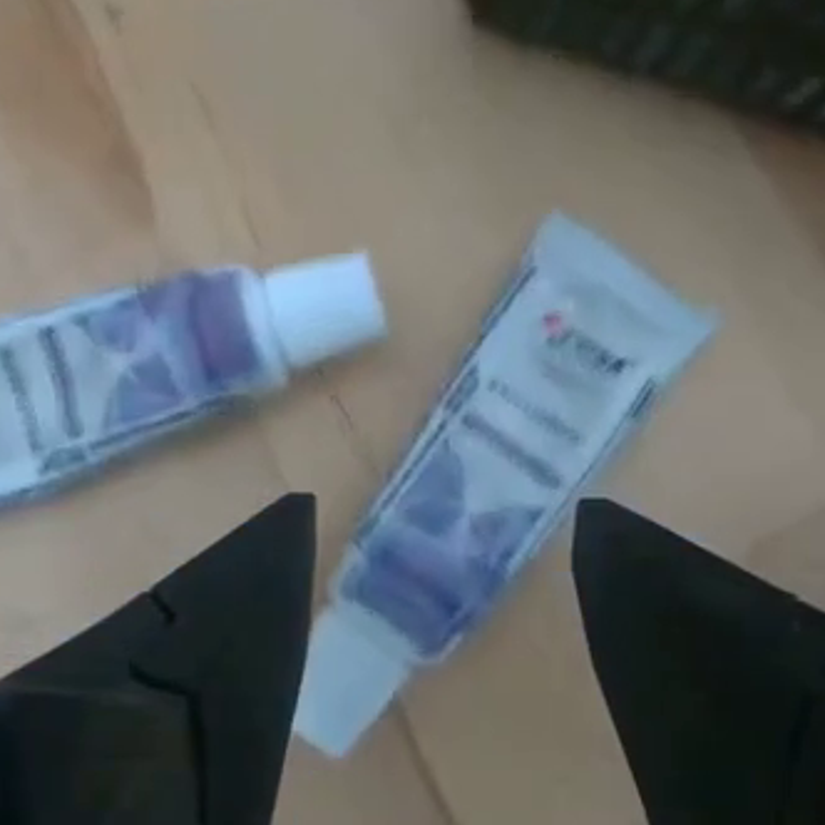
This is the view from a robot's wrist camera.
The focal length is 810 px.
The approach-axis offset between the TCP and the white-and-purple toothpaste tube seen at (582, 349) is 4.2cm.
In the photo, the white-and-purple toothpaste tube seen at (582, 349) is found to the right of the gripper.
